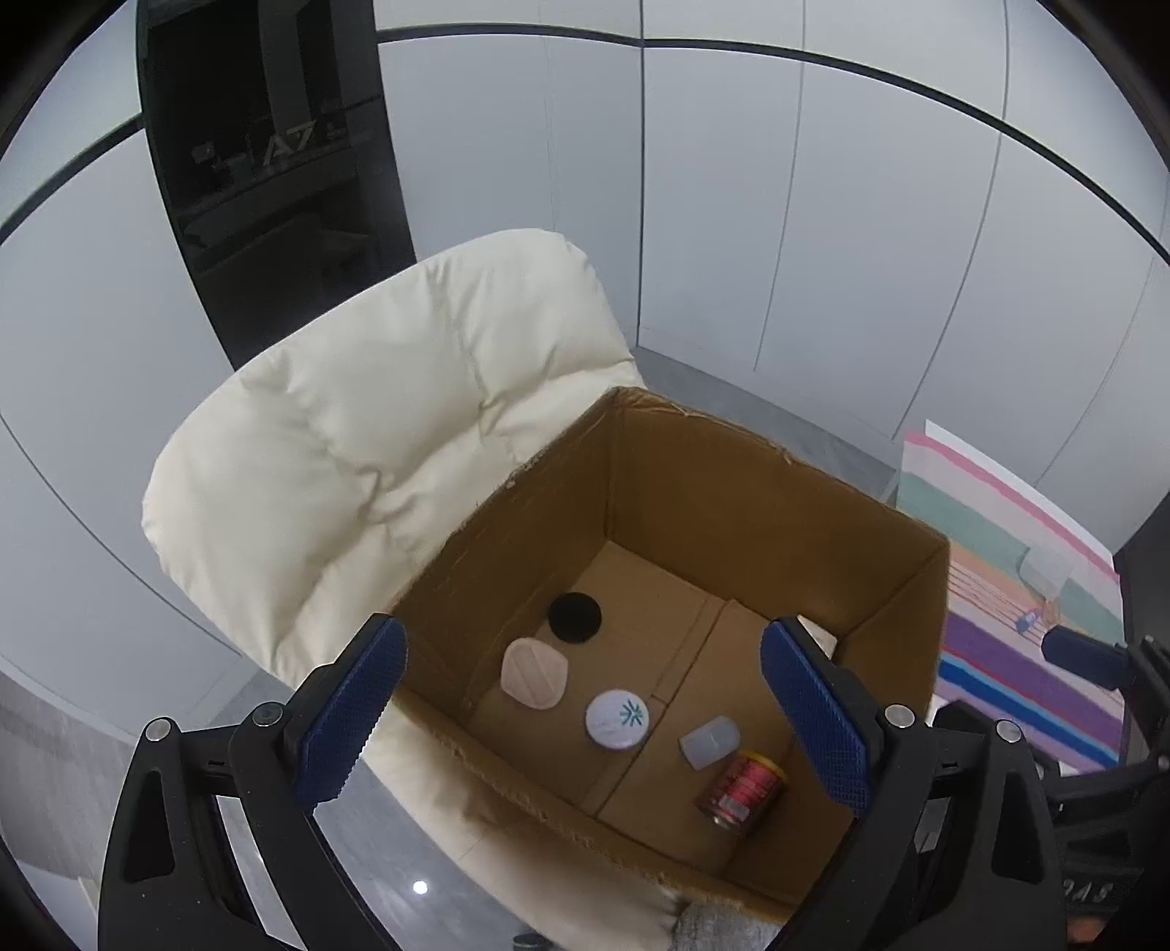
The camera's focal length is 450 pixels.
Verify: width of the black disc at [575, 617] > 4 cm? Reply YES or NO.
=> YES.
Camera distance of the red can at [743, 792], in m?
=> 0.287 m.
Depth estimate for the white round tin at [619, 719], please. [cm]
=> 36.3 cm.
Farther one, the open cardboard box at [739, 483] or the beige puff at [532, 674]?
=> The beige puff.
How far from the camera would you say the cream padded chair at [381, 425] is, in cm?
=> 35.9 cm.
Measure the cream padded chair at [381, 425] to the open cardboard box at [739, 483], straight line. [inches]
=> 11.9 in.
